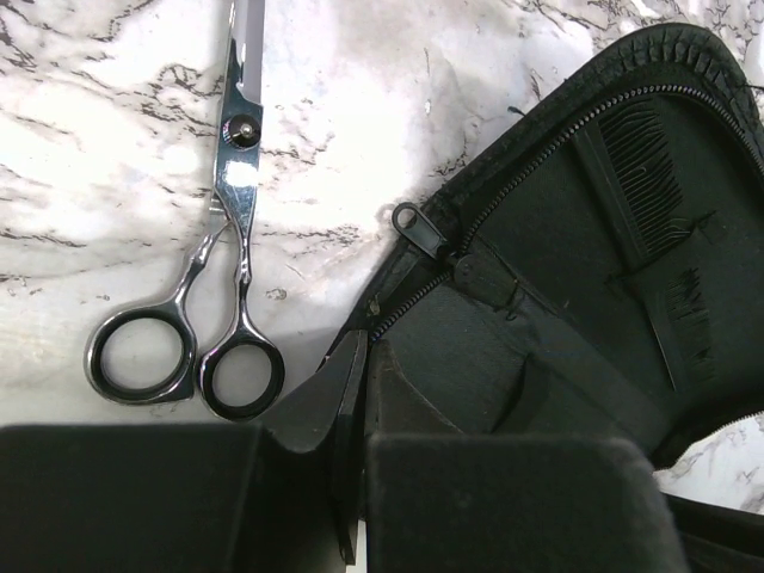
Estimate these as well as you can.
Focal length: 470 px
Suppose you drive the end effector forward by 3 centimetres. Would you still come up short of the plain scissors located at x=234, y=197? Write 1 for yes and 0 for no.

0

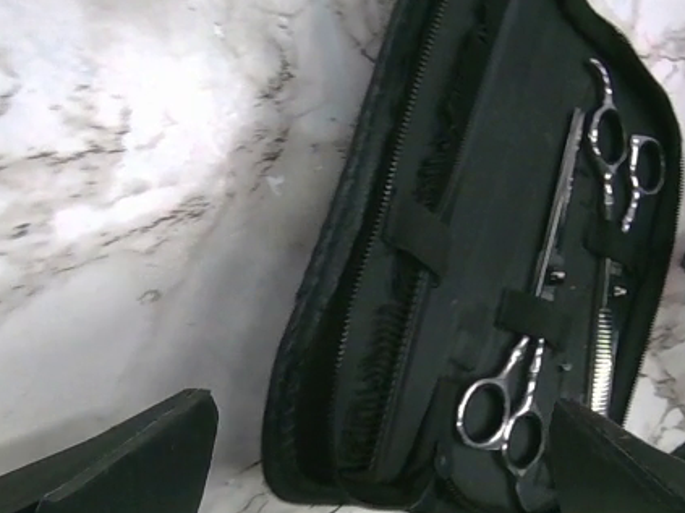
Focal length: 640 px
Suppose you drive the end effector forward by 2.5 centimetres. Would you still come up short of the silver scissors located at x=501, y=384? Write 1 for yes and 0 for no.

1

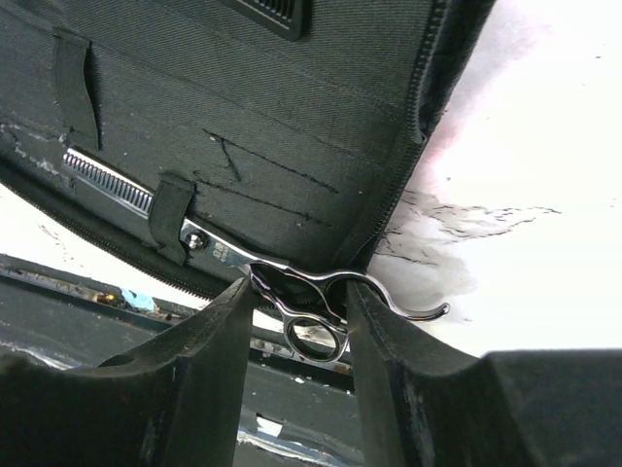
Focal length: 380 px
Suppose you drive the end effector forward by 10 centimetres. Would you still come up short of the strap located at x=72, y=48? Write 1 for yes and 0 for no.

0

